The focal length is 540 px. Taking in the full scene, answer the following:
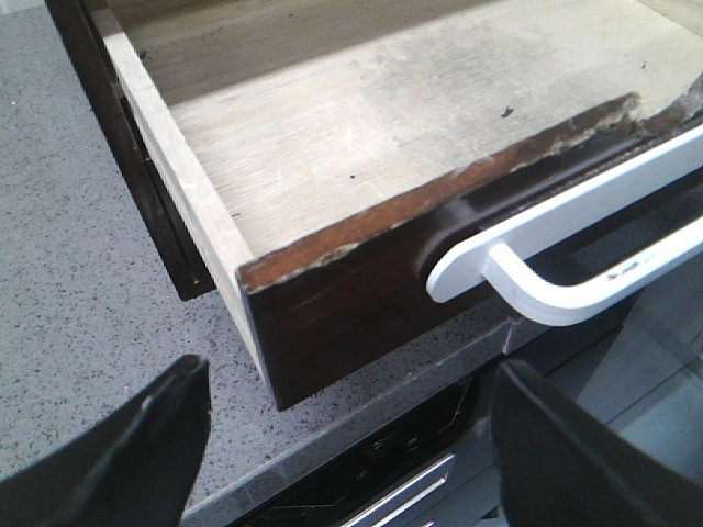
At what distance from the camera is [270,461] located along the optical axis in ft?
0.947

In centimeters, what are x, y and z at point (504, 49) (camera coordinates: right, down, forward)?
(9.0, -11.3, 32.2)

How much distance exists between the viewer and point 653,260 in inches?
6.57

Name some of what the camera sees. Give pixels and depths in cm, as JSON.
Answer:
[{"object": "pulled-out drawer", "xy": [363, 298], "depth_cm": 15.9}]

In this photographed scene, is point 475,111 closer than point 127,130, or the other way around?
point 127,130

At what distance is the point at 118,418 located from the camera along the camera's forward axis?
84 millimetres

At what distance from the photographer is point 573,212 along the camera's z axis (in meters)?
0.182

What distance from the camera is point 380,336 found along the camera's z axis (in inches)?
7.22

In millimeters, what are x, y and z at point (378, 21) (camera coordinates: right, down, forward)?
(17, -138, 342)

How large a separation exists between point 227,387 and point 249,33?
210 mm

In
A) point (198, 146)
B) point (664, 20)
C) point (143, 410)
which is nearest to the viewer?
point (143, 410)

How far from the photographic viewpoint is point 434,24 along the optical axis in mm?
339

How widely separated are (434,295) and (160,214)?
187 millimetres

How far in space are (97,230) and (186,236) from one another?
4.84 inches

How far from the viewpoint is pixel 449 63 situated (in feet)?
1.029

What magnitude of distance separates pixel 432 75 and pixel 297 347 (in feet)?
0.665

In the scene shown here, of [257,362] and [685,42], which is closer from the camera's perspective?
[257,362]

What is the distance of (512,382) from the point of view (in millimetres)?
102
